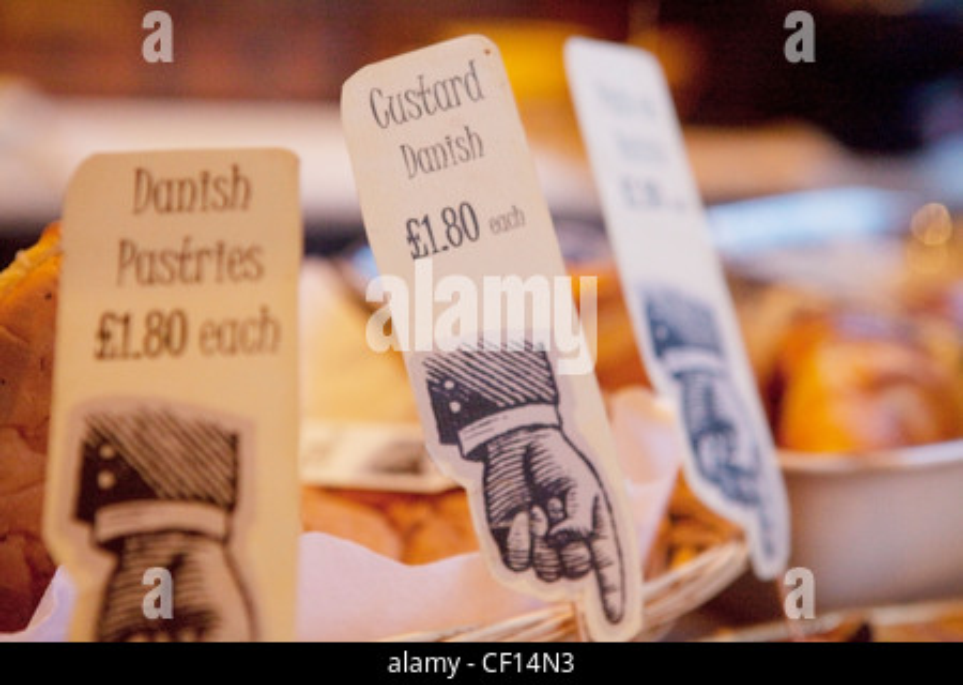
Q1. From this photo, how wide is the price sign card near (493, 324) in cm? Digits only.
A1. 4.7

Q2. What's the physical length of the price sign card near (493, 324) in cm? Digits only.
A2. 14.1

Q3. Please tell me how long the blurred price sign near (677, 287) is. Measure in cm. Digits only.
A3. 15.0

